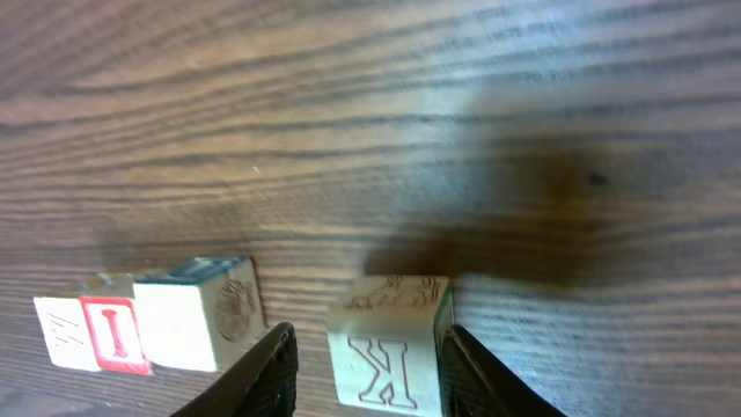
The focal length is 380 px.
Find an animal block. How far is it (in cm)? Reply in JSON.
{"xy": [389, 320], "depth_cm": 9.2}
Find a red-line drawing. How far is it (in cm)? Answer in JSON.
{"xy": [402, 293], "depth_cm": 10.7}
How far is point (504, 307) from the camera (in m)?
0.115
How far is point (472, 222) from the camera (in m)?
0.113
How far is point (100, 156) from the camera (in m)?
0.164
